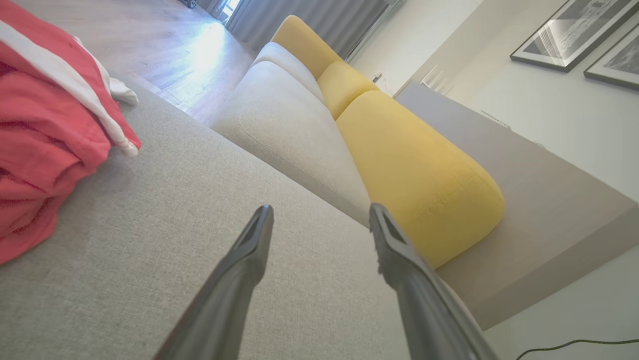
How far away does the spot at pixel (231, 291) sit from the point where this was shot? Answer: About 68 millimeters.
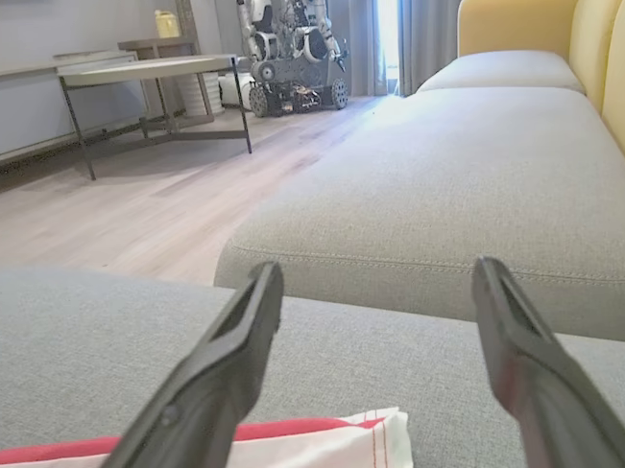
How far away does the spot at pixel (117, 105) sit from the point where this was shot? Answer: About 2744 millimeters.
